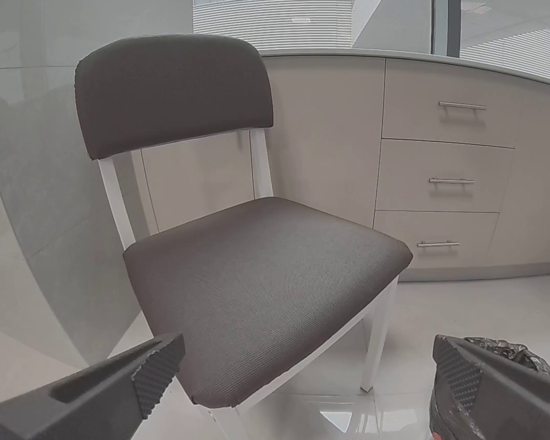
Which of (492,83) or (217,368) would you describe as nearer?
(217,368)

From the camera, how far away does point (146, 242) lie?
0.467 m

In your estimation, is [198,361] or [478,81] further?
[478,81]

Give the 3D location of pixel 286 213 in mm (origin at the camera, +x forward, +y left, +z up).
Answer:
(532, -23, 13)

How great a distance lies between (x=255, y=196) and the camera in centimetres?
84.1

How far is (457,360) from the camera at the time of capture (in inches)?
2.72

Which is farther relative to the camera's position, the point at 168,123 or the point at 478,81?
the point at 478,81

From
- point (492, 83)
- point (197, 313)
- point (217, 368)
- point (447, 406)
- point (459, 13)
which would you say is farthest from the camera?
point (459, 13)

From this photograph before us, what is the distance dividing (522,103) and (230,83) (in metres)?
0.832

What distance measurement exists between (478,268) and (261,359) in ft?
3.415

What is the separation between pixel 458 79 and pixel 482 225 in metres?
0.495

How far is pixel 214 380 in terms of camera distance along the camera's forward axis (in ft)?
0.733

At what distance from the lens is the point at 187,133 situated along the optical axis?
491mm

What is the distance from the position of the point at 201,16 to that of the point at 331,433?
1.665m

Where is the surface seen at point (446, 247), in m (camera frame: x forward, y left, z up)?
(0.809, -0.591, -0.100)

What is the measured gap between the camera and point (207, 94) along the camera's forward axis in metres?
0.481

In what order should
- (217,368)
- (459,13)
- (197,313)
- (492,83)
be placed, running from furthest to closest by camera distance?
1. (459,13)
2. (492,83)
3. (197,313)
4. (217,368)

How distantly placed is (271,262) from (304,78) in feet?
1.718

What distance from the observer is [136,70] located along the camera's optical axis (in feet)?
1.283

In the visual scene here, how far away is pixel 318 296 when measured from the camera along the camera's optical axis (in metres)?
0.310

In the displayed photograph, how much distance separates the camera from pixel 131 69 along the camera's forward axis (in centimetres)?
38.5

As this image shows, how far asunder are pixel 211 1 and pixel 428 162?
1231mm

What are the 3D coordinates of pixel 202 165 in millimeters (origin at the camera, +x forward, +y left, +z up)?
(812, 228, 168)
